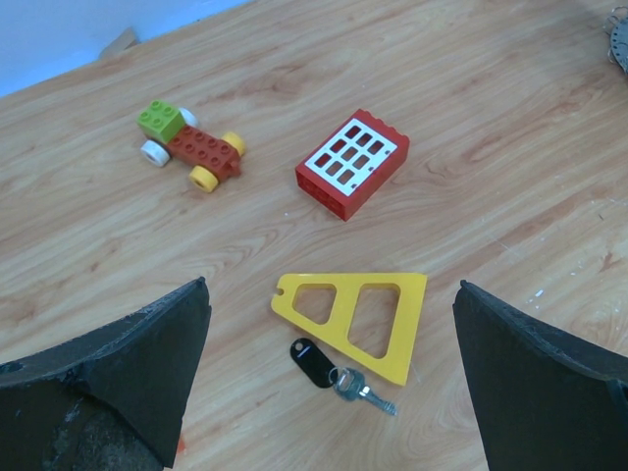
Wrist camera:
Not the pixel distance, the real one: how far is the key at (309, 356) from point (220, 389), in cm? No need to be exact.
=> Close to 8 centimeters.
I'm wondering how far point (48, 401) is from point (574, 423). Measure in cm. No need to be exact.
=> Straight line: 9 centimeters.
Now find how far point (181, 94) is from point (88, 396). Measure in cm. No need to be exact.
=> They're about 48 centimeters apart.
So how far away from us is the key at (309, 356) in this picture, in cm? No need to be exact.
=> 35 centimeters from the camera.
Which of point (381, 192) and point (181, 94) is the camera farther from?
=> Point (181, 94), it's more distant.
Is point (574, 423) farther from the camera than point (220, 389), or is it the other way around?
=> Probably point (220, 389).
is point (88, 396) closer than 10 centimeters to the camera
=> Yes
